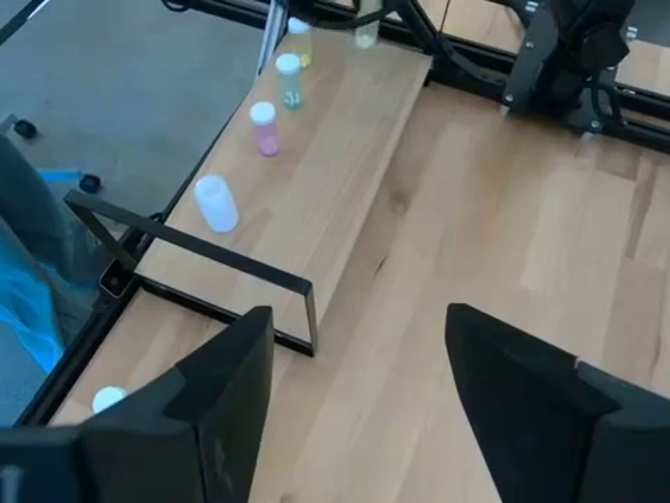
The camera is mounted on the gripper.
How far is pixel (560, 482) from me, looking through this camera?
approximately 2.7 inches
How far from the camera would you say pixel (231, 287) is?
approximately 17.5 inches
What's the z-distance of pixel (342, 267) from the camera?
approximately 17.9 inches
